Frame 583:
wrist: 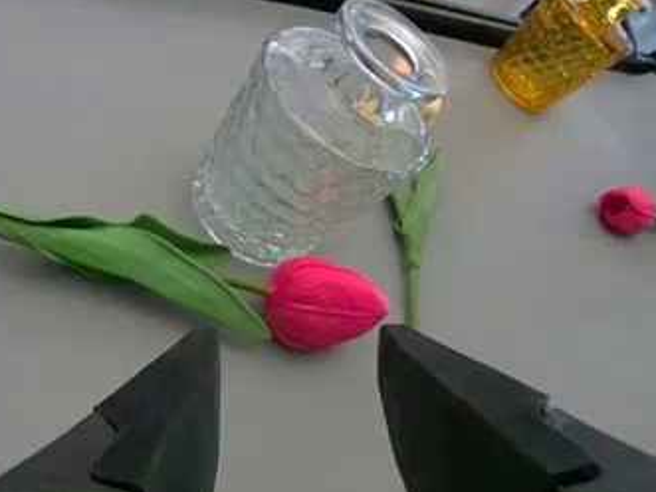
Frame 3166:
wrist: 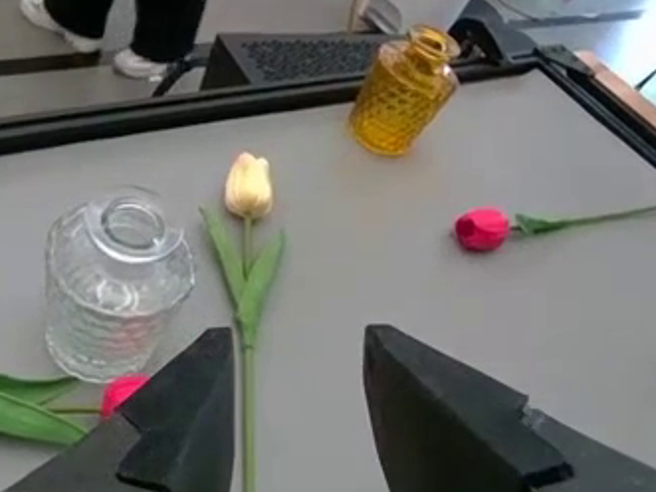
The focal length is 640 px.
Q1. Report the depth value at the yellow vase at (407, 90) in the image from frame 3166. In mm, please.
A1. 520 mm.

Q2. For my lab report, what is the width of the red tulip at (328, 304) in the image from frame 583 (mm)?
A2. 45 mm.

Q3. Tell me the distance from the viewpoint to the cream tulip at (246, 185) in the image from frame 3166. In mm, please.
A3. 442 mm.

